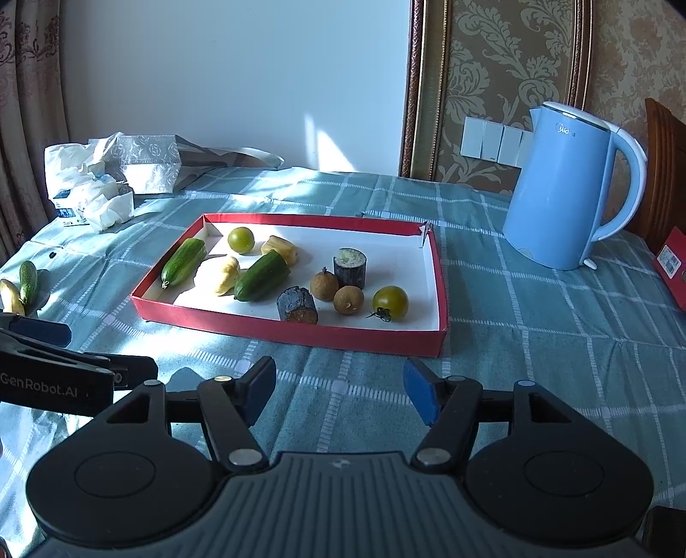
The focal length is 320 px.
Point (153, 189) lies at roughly 545 mm from the camera.
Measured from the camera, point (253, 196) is 534 mm away.
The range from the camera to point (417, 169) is 666 mm.
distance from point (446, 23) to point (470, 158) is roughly 308 mm
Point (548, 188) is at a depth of 368 mm.
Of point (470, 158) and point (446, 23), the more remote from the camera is point (470, 158).
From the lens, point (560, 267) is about 398 mm away.
